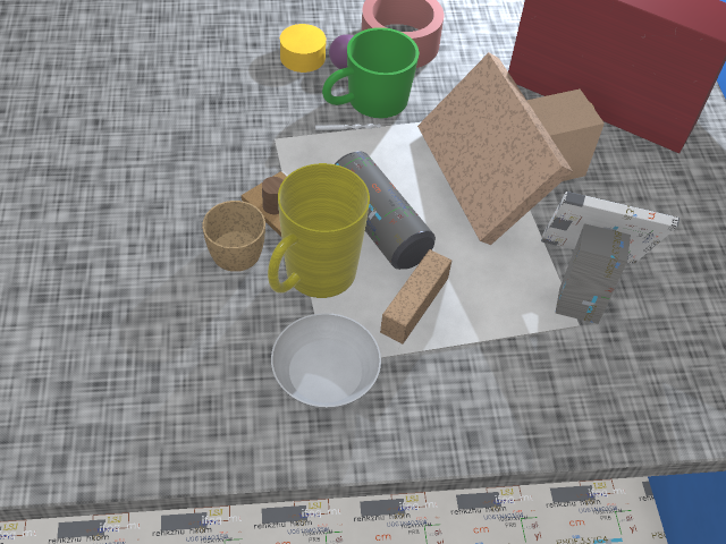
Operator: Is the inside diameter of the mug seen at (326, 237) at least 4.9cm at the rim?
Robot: Yes
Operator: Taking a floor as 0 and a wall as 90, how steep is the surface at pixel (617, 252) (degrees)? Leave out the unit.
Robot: 1
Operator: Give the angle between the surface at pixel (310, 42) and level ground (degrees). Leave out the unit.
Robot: 0
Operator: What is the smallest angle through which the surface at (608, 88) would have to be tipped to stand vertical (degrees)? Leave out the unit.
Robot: 0
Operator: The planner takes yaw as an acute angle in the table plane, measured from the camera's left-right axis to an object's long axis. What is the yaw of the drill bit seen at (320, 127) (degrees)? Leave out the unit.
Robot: 6
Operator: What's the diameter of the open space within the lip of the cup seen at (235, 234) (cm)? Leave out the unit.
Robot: 5.9
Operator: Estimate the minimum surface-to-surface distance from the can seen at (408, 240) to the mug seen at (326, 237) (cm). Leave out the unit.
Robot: 1.8
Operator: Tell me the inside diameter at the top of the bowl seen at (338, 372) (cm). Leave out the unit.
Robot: 9.8
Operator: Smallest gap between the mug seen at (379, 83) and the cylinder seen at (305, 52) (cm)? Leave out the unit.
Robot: 4.9
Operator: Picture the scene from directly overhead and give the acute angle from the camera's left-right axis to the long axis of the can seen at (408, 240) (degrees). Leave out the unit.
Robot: 58
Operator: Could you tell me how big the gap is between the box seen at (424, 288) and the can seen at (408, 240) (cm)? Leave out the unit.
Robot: 0.6
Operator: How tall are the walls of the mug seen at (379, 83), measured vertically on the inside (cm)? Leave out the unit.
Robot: 6.8
